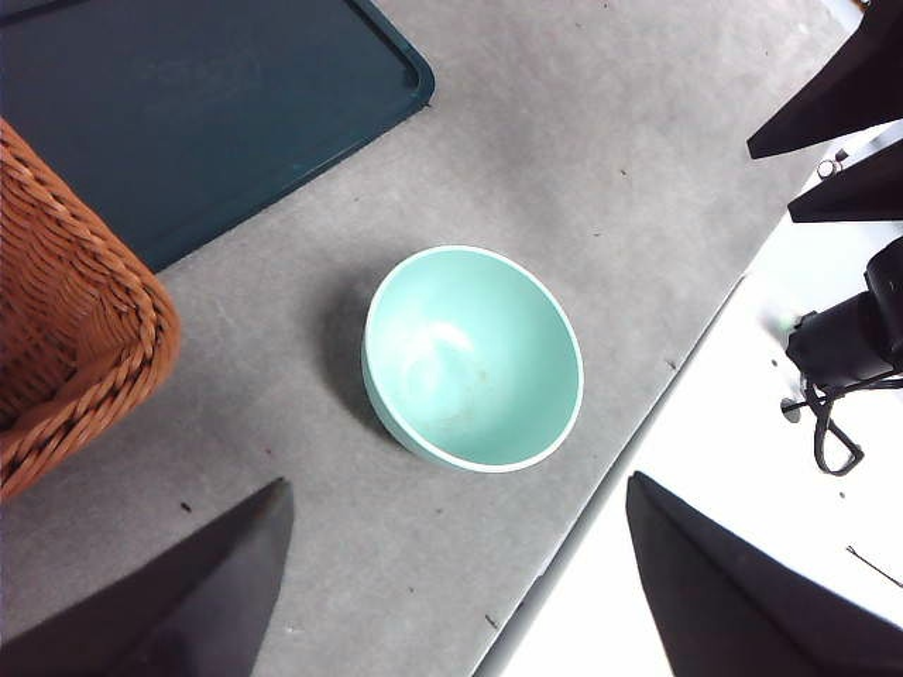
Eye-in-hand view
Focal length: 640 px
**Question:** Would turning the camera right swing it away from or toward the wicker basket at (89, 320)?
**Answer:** away from

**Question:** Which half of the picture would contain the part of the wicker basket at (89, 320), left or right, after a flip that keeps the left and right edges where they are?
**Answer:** left

